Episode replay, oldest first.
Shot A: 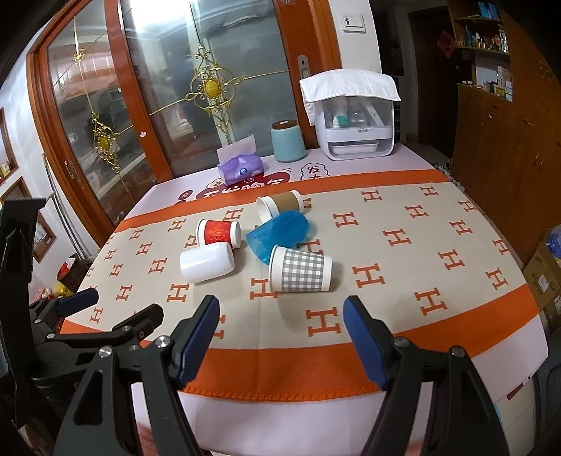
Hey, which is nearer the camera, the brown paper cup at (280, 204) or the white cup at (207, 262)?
white cup
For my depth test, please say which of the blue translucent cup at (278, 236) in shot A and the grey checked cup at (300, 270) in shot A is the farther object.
blue translucent cup
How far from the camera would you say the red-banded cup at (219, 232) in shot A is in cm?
39.6
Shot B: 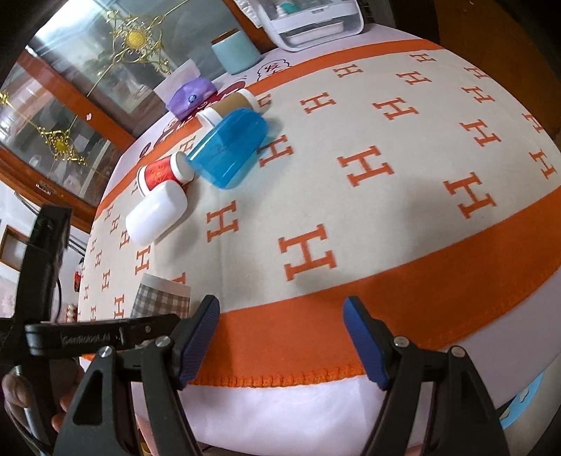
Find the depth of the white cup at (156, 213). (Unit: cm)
25.0
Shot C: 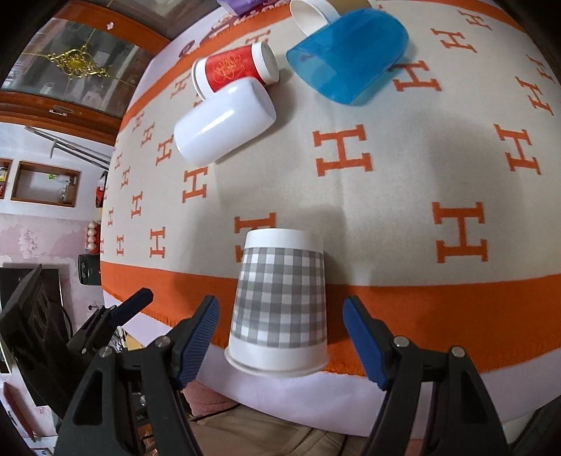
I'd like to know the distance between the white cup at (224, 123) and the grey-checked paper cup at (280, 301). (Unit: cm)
15.1
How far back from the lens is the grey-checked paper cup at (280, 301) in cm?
11.5
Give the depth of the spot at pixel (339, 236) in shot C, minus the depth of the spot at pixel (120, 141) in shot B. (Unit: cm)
-48.2
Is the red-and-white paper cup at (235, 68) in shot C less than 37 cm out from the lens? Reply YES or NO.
YES
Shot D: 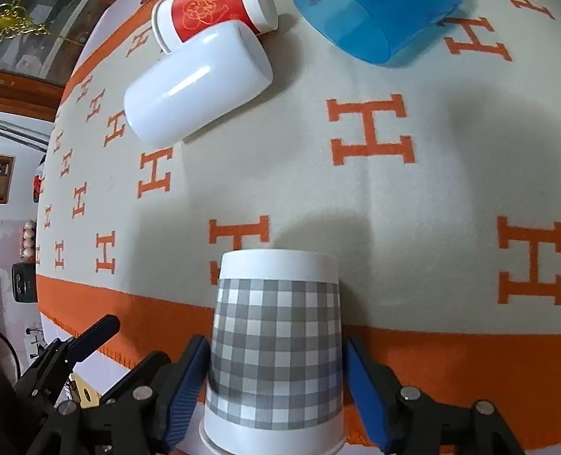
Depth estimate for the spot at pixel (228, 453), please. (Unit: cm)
7.8
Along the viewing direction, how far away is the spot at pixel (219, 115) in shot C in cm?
15.7
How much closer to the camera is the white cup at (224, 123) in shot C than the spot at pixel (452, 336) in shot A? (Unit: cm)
5.0
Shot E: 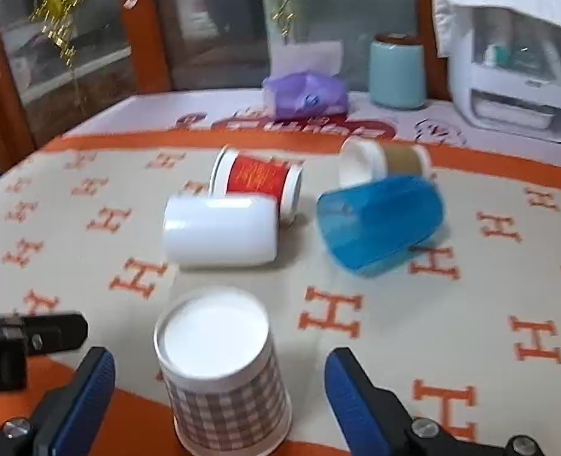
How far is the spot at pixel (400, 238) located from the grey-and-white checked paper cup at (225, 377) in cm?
20.1
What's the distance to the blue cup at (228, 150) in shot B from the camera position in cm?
22.9
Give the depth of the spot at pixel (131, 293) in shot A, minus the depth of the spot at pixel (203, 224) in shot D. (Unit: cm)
20.9
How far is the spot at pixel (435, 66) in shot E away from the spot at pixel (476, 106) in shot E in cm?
17.1
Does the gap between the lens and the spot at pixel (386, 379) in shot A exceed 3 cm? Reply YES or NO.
YES
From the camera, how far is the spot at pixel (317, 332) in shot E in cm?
26.2
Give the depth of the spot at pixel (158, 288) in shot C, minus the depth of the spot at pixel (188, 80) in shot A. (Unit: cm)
-32.7
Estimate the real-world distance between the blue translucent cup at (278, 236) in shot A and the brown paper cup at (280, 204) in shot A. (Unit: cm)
8.9
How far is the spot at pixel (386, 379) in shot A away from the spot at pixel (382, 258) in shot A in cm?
31.6
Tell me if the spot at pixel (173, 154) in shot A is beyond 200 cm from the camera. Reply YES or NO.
NO
